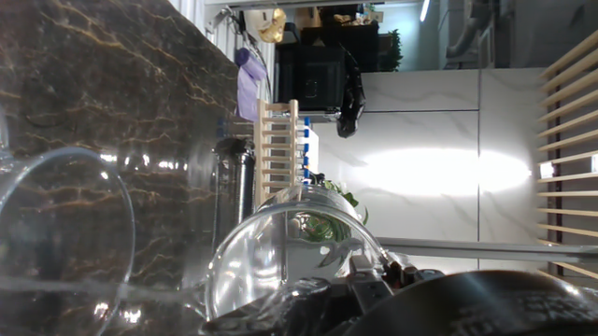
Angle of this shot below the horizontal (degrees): 11 degrees
